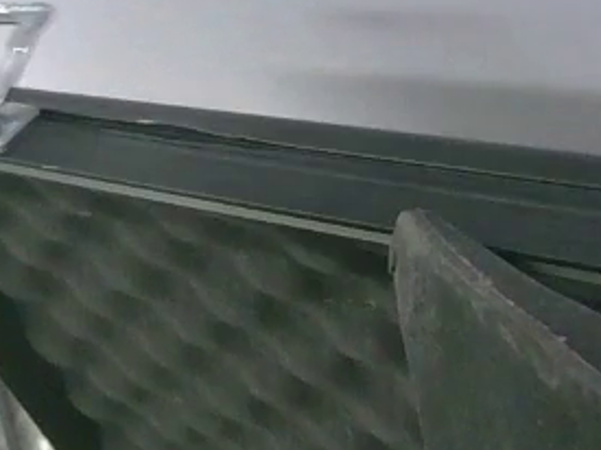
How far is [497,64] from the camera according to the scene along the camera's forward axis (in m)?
0.295

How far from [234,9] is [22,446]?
0.253m

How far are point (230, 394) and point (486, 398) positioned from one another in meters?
0.170

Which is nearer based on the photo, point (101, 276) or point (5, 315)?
point (101, 276)

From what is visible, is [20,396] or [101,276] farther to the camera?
[20,396]

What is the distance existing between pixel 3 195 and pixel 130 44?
0.152m

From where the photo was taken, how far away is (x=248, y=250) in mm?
209

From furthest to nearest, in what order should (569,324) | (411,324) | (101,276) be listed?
(101,276) → (411,324) → (569,324)

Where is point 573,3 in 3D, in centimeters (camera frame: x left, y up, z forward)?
(-7.1, 5.9, 25.3)

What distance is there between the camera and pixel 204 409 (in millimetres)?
287

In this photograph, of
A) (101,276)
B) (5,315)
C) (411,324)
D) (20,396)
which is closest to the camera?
(411,324)

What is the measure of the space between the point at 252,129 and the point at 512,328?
0.106 metres

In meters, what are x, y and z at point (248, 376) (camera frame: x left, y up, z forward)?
(0.015, -0.040, 0.257)

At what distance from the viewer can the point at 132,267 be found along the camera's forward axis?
9.51 inches

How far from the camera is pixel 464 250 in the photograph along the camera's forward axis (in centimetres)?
12.7

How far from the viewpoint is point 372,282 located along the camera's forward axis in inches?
7.73

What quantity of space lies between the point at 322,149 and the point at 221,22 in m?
0.158

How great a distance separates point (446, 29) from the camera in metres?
0.284

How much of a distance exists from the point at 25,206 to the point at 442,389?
147 millimetres

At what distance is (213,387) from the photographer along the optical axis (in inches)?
10.77

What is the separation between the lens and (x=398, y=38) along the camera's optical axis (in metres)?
0.298

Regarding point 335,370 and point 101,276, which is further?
point 101,276

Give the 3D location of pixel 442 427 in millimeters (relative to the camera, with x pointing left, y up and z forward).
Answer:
(-17, -25, 126)
